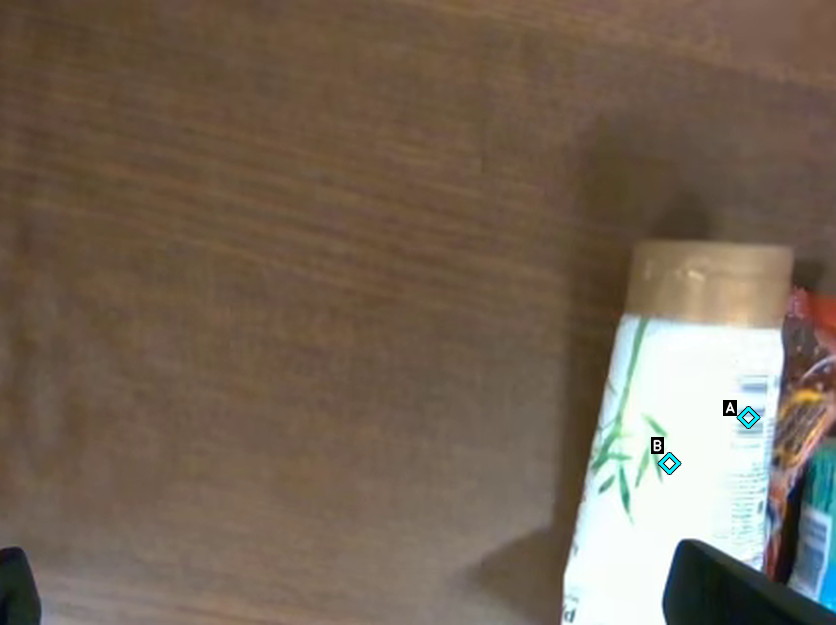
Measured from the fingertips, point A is 0.163 meters away.
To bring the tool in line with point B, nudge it right.
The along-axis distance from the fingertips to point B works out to 0.099 meters.
